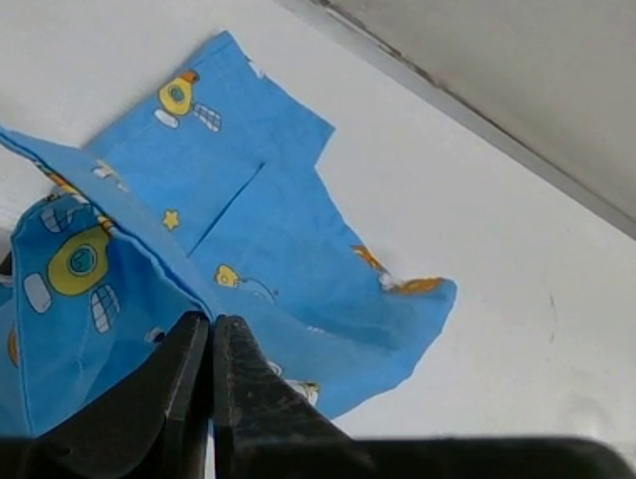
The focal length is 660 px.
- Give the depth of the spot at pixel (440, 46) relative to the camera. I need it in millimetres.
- It's roughly 565 millimetres from the lens.
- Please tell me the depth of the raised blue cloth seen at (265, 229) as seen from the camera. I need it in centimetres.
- Close to 42.8 centimetres.
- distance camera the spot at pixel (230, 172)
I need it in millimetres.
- 420 millimetres or so.
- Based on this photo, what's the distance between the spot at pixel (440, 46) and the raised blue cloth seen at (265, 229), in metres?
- They're about 0.246 metres apart.
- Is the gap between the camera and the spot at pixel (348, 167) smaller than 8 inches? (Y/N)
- N
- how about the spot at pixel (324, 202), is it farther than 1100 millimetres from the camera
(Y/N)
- N
